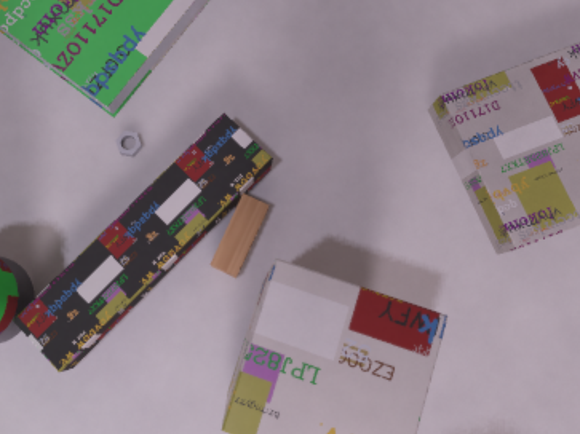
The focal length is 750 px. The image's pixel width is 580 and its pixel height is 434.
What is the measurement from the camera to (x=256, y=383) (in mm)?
309

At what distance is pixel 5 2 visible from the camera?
49.6 centimetres

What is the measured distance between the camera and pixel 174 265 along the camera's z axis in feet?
1.65

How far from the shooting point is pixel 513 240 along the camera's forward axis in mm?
488

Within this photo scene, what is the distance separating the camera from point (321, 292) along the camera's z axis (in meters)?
0.32

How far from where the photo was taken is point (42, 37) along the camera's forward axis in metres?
0.49
